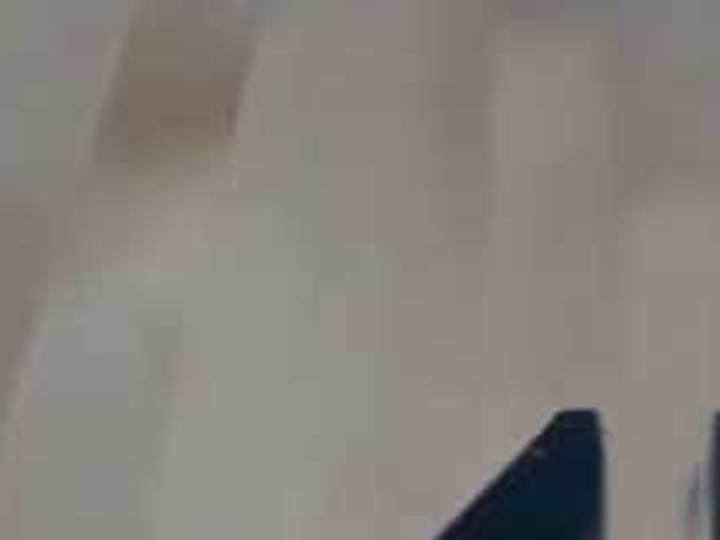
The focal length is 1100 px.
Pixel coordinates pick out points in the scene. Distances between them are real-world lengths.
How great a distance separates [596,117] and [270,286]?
14.4 cm

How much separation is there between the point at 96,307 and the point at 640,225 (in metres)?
0.185

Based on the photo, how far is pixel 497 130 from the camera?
411 millimetres

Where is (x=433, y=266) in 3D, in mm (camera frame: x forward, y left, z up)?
(372, -26, 1)

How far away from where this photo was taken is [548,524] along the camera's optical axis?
0.078 m

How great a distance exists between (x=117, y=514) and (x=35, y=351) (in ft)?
0.209

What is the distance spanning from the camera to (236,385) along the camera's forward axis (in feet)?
1.130

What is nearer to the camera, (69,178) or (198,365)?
(198,365)

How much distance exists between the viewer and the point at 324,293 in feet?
1.201

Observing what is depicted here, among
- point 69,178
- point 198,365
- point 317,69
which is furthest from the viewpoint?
point 317,69

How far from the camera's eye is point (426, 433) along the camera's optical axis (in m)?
0.333

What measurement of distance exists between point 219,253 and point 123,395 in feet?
0.196

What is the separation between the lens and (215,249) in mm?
378

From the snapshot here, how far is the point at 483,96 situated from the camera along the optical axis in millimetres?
422

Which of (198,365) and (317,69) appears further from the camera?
(317,69)

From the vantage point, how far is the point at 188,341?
355mm

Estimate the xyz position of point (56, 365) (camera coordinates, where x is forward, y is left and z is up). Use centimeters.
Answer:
(35.0, 9.0, -2.9)

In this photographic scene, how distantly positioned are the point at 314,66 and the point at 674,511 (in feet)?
0.721

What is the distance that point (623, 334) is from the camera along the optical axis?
1.159ft

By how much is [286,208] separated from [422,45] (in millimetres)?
99

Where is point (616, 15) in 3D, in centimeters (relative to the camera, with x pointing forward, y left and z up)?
(45.3, -10.8, 10.7)

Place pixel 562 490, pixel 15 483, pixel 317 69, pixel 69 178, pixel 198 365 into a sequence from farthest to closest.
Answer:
pixel 317 69
pixel 69 178
pixel 198 365
pixel 15 483
pixel 562 490

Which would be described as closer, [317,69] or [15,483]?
[15,483]
